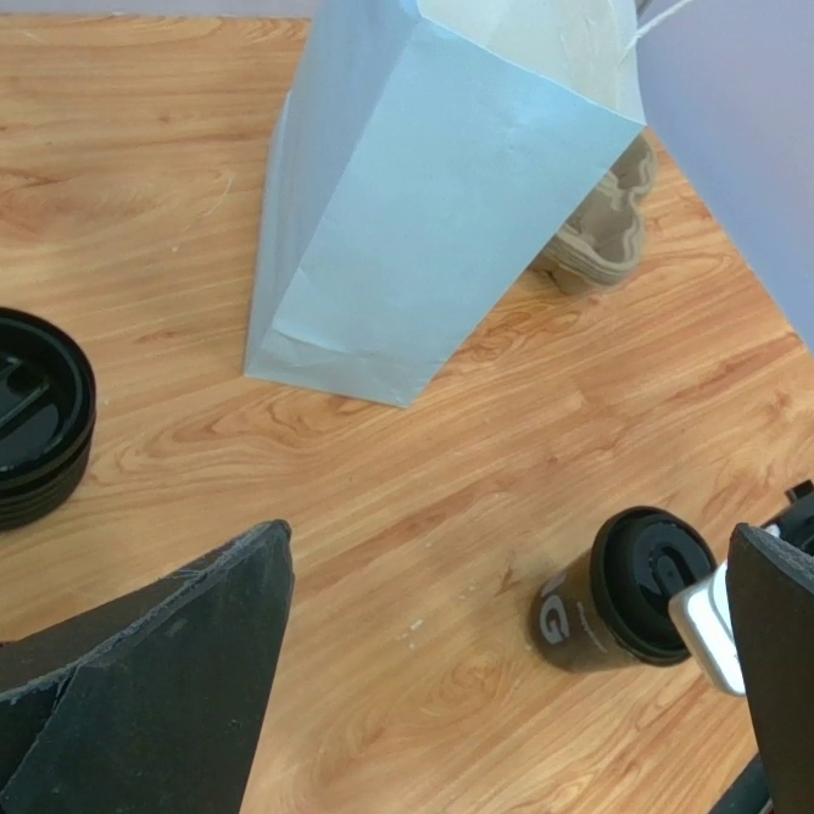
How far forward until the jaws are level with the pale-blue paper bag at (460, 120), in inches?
That'd be 9.6 inches.
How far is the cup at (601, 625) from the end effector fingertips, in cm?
Close to 30.8 centimeters.
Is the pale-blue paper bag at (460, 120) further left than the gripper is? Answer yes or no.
Yes.
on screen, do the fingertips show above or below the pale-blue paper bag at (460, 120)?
The fingertips appear below the pale-blue paper bag at (460, 120) in the 2D image.
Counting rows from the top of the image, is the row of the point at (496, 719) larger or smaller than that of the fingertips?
The row number is larger for the point at (496, 719).
